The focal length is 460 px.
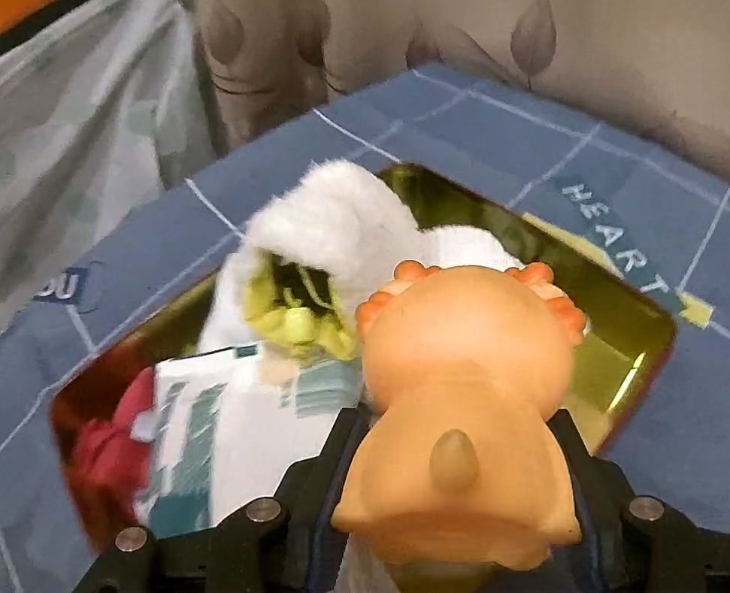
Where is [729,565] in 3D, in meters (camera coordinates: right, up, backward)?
(0.059, -0.047, -0.051)

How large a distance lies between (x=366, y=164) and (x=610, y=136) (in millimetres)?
206

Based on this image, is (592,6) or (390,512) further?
(592,6)

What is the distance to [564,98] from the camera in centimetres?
36.7

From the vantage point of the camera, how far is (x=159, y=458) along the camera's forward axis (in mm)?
139

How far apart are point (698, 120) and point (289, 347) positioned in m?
0.35

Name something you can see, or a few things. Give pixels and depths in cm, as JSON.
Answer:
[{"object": "gold-lined tin box", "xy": [637, 333], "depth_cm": 18.4}, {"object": "white fluffy sock", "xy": [322, 219], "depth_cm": 15.0}, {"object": "white-and-green packet", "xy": [201, 422], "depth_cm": 14.9}, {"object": "orange squishy toy animal", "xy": [468, 384], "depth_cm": 9.0}, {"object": "red cloth", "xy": [106, 445], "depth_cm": 16.0}]

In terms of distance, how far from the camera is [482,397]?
0.09 meters

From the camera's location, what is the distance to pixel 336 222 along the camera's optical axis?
149mm

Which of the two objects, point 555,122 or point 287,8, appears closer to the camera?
point 555,122

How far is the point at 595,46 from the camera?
31.2 cm

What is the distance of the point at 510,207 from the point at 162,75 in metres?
0.57

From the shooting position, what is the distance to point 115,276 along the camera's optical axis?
29.3 cm

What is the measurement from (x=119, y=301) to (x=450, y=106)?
31.2cm

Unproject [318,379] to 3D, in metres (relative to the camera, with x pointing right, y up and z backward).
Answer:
(-0.016, -0.028, -0.156)

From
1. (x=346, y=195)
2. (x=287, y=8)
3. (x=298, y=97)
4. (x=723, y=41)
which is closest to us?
(x=346, y=195)

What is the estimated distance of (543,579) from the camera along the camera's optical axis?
149mm

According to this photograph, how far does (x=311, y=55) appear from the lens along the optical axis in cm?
60.5
